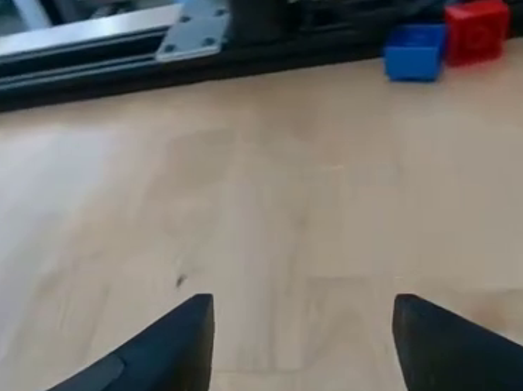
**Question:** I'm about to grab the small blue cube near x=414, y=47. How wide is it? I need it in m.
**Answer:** 0.034 m

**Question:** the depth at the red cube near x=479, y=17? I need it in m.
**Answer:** 0.269 m

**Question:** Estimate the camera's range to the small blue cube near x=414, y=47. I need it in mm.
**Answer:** 275 mm

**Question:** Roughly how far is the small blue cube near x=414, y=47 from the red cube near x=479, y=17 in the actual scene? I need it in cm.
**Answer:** 4.1 cm

